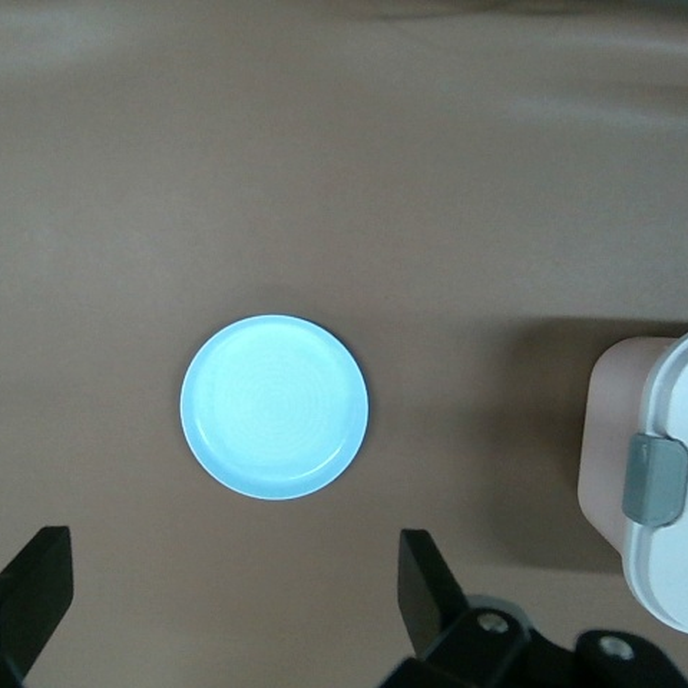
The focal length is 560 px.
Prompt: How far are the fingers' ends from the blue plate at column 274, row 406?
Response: around 39.9cm

